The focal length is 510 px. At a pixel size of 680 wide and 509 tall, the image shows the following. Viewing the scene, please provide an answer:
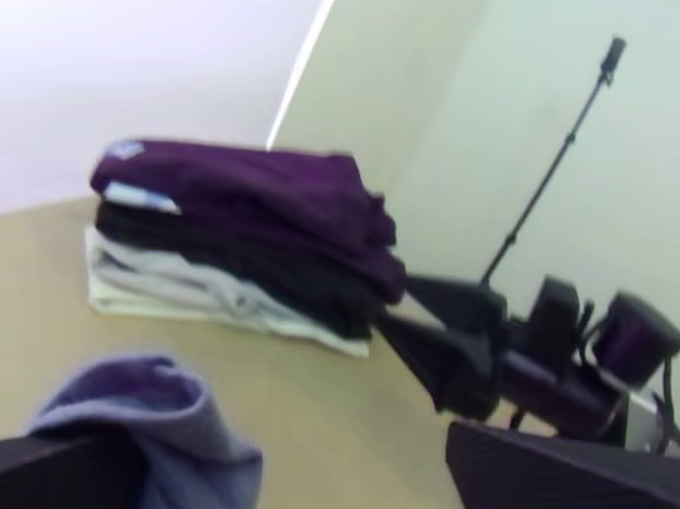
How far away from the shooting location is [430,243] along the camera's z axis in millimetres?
2059

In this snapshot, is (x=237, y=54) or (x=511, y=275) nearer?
(x=237, y=54)

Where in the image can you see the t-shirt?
(205, 487)

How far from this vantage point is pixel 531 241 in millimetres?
1856

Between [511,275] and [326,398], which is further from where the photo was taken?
[511,275]

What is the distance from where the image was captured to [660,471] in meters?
0.056

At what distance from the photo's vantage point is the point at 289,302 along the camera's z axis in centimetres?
53.3

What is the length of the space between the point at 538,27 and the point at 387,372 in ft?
5.372

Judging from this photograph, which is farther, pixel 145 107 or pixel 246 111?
pixel 246 111

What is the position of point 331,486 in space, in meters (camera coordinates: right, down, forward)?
(-0.005, 0.197, 0.404)

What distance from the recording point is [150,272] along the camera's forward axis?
47.2 cm

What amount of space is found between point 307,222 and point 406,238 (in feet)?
5.328

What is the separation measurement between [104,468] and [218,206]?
412mm

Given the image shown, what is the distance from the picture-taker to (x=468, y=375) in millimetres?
355

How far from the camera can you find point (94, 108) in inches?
27.94

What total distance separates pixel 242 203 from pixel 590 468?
446 millimetres

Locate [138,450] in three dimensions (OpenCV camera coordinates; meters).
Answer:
(-0.041, 0.040, 0.093)

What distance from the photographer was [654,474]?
55 millimetres
